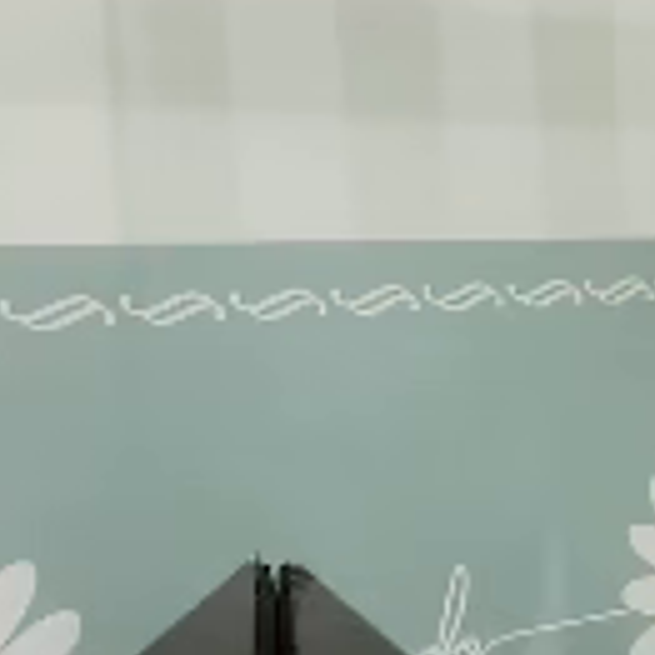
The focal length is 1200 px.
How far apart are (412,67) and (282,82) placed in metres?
0.050

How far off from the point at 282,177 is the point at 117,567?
0.129 metres

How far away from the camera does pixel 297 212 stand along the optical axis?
14.75 inches

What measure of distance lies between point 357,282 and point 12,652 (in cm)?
15.4

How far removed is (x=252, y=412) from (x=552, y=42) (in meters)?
0.177

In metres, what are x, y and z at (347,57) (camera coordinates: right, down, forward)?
(0.006, -0.085, 0.389)

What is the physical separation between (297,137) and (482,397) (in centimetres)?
10.5

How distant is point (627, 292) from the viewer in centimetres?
44.1

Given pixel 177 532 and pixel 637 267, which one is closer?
pixel 177 532

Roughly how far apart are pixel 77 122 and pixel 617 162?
20.3 centimetres

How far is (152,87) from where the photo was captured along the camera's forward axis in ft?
1.160

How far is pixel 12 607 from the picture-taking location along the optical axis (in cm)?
31.5

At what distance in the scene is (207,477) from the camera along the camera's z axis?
1.145ft

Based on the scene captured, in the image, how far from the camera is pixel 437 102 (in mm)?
405

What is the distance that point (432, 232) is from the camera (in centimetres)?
39.9

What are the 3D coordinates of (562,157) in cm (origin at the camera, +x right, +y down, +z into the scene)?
(8.2, -6.0, 43.0)

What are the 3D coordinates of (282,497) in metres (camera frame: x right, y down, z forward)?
(-0.014, 0.051, 0.361)

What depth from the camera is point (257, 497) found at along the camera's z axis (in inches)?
14.03

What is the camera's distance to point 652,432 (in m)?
0.439

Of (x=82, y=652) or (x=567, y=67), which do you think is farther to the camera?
(x=567, y=67)
